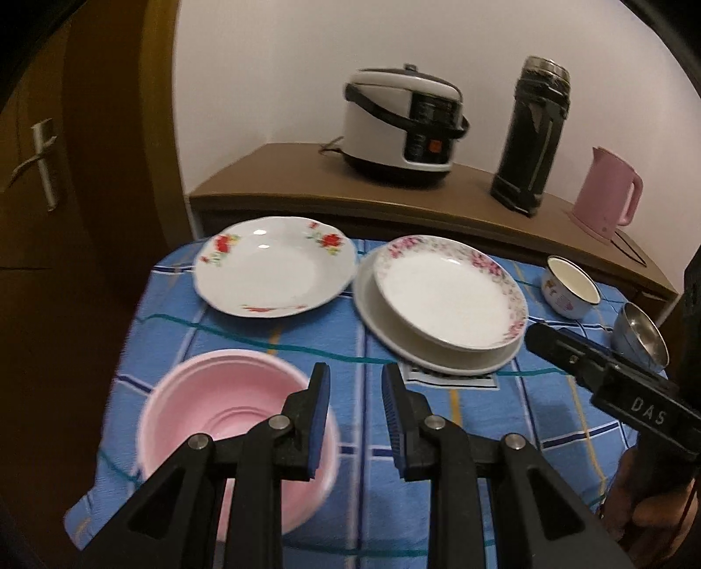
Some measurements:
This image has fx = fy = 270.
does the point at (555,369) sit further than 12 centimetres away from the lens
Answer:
Yes
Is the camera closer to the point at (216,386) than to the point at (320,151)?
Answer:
Yes
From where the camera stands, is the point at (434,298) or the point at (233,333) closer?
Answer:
The point at (233,333)
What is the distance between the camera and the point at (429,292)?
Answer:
~29.3 centimetres
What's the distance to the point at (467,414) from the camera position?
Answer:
~19.3 centimetres
